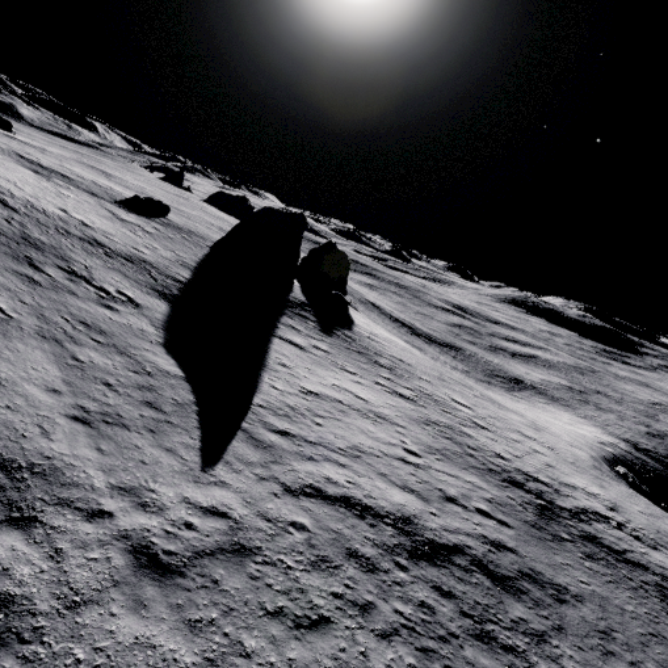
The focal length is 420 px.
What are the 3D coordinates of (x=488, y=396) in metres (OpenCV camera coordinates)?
(13.36, 5.52, 36.20)

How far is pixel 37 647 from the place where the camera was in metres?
5.74

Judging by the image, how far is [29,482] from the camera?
8099mm

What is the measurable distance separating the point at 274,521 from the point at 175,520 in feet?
7.71

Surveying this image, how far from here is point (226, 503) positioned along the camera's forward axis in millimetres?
9941

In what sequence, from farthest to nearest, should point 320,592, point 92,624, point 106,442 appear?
point 106,442
point 320,592
point 92,624

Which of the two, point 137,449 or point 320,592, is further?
point 137,449

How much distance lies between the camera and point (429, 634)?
28.8 feet

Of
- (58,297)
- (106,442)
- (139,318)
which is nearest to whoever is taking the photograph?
(106,442)

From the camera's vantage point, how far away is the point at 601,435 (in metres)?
63.0

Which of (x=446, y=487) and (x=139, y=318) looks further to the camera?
(x=139, y=318)

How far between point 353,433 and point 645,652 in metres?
10.3

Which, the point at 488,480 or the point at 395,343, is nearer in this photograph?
the point at 488,480

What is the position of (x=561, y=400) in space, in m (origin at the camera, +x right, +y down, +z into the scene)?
(41.67, 12.47, 77.14)

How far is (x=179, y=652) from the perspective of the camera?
254 inches

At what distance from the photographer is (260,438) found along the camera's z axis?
42.9 feet

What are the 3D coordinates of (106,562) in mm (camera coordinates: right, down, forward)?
(-4037, 4083, 7331)

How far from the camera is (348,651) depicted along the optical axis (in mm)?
7661

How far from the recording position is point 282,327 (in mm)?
25440

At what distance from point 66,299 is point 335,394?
11.2m

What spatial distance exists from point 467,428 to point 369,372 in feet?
20.2

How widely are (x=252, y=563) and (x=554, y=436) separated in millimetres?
30158

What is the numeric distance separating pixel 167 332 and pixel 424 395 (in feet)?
48.4
